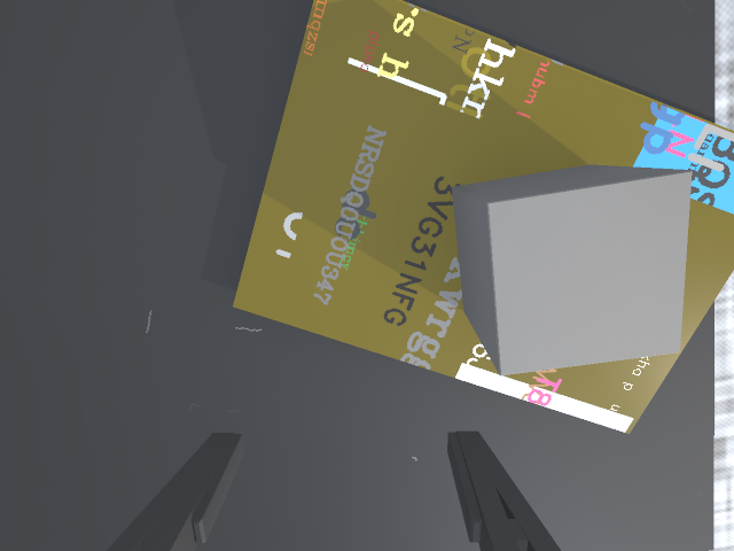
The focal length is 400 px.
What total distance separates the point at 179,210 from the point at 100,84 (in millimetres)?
50

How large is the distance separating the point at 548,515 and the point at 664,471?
56 millimetres

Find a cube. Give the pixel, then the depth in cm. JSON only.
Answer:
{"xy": [575, 264], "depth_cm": 10.1}

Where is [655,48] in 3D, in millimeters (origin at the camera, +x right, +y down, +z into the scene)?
(97, -77, 137)

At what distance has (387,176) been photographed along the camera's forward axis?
0.142 metres

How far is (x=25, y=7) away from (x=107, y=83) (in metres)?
0.033

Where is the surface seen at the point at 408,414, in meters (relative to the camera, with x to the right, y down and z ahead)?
(0.019, 0.062, 0.180)

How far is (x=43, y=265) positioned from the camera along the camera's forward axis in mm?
163

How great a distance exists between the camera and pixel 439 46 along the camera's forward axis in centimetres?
13.0

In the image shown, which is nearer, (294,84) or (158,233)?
(294,84)

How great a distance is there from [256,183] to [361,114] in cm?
4.7

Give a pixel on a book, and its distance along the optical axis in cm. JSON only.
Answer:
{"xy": [398, 164], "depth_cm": 14.0}

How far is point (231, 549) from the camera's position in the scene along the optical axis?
205mm

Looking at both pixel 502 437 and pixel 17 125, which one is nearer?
pixel 17 125

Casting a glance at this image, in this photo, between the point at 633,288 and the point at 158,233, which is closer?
the point at 633,288

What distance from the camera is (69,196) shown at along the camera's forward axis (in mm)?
155

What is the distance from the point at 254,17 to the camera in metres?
0.136

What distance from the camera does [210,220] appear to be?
0.157 meters

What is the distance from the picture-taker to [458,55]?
13.0cm
